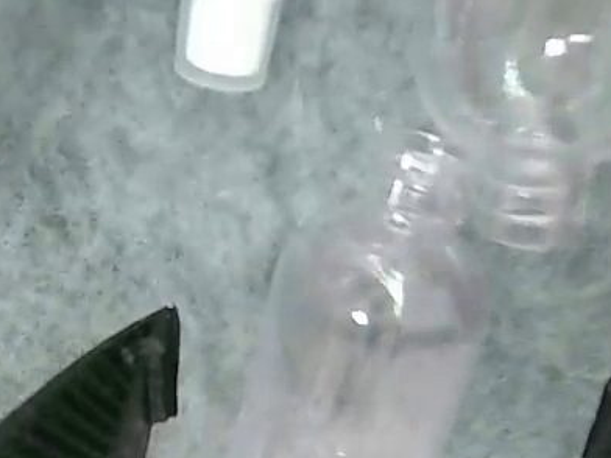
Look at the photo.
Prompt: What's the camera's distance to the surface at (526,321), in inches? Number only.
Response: 7.0

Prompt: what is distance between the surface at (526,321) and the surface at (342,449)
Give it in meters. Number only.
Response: 0.058

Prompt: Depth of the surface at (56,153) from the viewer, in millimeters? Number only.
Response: 146

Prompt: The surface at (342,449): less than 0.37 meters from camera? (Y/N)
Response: Y

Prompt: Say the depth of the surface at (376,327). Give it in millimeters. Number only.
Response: 175

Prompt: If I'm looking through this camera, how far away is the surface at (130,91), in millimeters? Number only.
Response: 142

